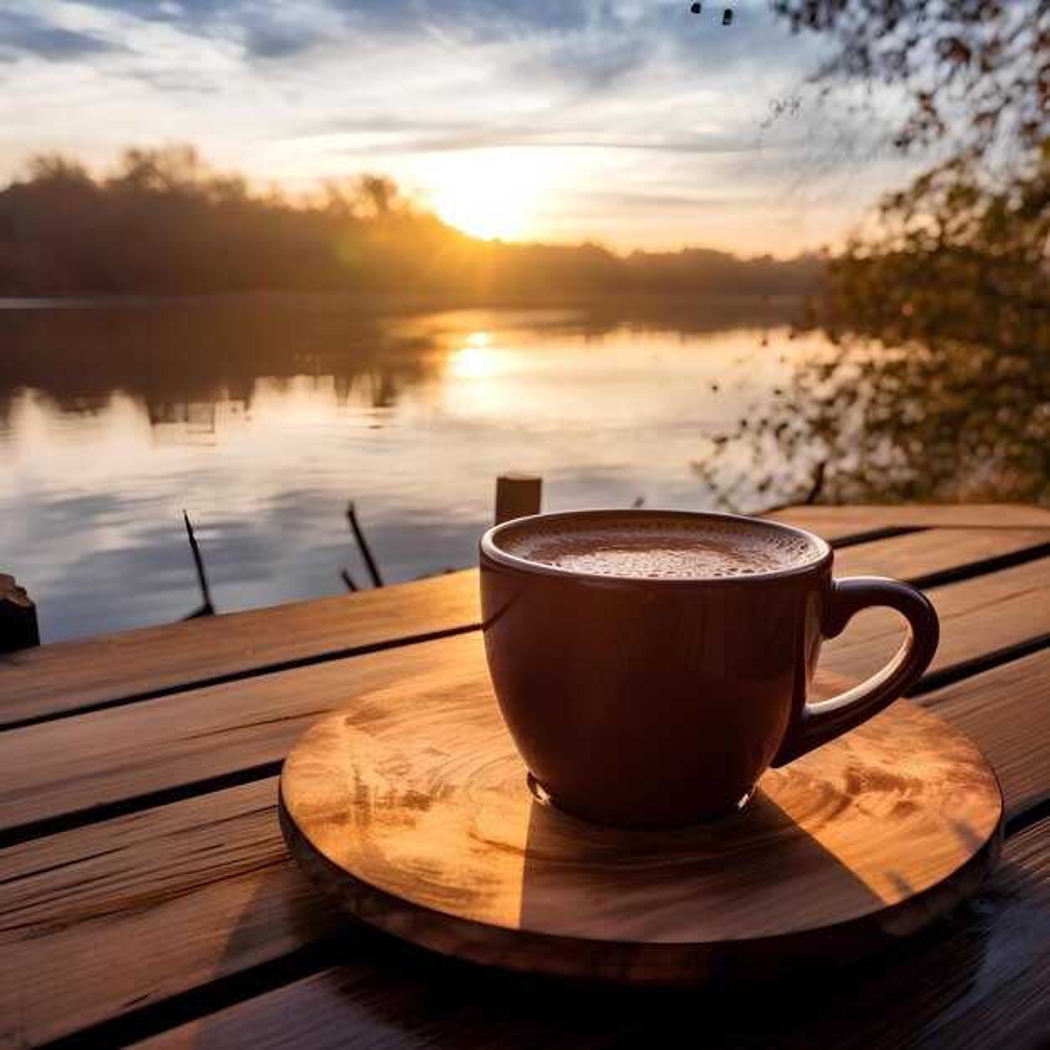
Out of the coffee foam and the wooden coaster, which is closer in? The wooden coaster
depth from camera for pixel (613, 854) Approx. 40.8cm
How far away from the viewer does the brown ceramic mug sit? Approx. 41.0cm
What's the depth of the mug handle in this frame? Approx. 44.9cm
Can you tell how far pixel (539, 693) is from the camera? Approx. 42.4cm
